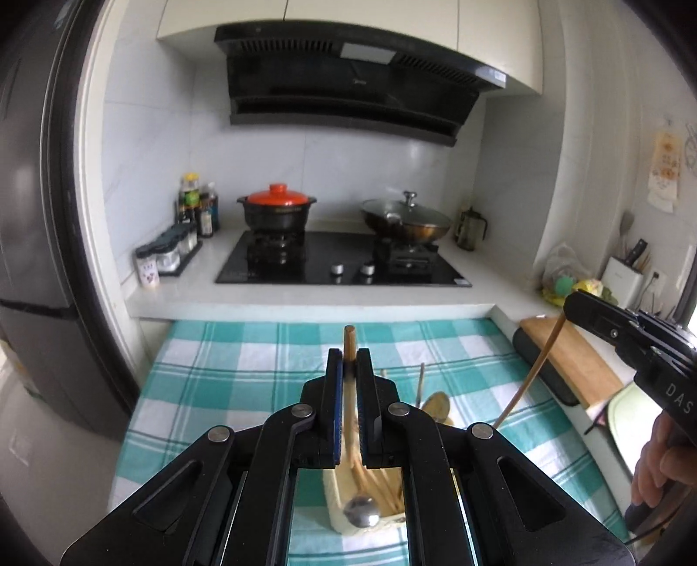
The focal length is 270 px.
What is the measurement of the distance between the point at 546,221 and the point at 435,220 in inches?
16.19

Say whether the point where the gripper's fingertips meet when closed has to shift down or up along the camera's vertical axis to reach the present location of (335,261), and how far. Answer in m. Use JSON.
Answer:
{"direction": "up", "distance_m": 0.120}

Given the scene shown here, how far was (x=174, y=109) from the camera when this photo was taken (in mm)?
636

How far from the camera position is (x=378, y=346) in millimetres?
598

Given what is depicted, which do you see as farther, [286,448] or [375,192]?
[375,192]

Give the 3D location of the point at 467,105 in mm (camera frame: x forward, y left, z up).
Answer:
(768, -456, 690)

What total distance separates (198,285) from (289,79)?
70.9cm

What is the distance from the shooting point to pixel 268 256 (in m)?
0.79

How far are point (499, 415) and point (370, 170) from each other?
0.98 m

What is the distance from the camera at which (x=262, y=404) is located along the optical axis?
0.43 m

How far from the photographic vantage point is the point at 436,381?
51.6 cm

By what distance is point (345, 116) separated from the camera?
834mm

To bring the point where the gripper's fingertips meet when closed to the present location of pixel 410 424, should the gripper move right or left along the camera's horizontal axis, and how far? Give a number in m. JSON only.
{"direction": "right", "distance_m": 0.019}

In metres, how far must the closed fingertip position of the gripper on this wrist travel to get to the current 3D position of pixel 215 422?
0.38

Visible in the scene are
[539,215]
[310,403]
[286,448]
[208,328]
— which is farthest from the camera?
[539,215]

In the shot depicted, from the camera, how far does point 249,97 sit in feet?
2.31

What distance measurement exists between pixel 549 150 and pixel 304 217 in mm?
881

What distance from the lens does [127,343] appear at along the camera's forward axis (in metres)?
0.53

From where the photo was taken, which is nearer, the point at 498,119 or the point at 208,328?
the point at 208,328

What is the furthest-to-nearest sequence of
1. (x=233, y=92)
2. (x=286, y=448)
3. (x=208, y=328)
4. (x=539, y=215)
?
(x=539, y=215)
(x=233, y=92)
(x=208, y=328)
(x=286, y=448)

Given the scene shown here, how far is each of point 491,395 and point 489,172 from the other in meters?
0.95

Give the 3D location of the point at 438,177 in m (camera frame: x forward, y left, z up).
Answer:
(1.085, -0.410, 0.495)

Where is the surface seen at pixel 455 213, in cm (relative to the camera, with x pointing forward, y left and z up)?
(117.6, -51.8, 35.5)

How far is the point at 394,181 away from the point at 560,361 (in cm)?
92.3

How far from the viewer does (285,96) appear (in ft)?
2.38

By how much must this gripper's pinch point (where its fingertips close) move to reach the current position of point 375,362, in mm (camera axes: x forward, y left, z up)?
(423, -63, -122)

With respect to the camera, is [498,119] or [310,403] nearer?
[310,403]
